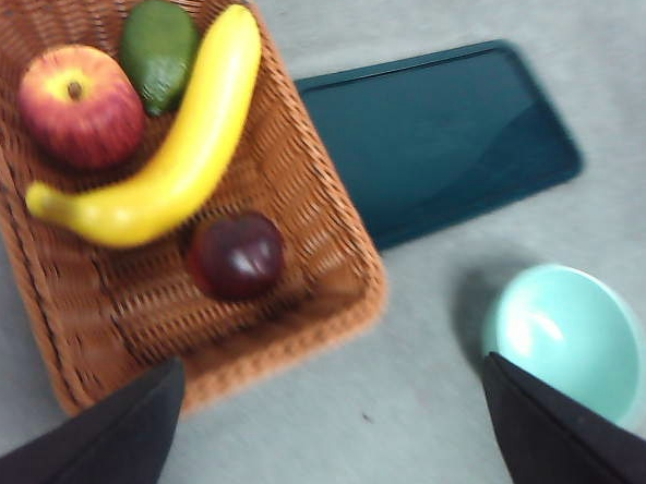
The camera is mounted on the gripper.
Tell me the distance between the yellow banana at (176, 164) and the teal bowl at (567, 337). Answer in meters. Tell me briefly.
I'd say 0.337 meters.
Tell me the distance between the red apple at (80, 104) and the plum at (237, 255). Answer in meters. Tell me briefly.
I'd say 0.127 meters.
Tell me the distance between the spot at pixel (330, 108) and the green avocado at (158, 52). Answer in meters. Tell me briefly.
I'd say 0.148 meters.
Tell me the distance between the spot at pixel (289, 36) and the brown wicker basket at (307, 184). Answer in meters. Tell me briefly.
I'd say 0.177 meters.
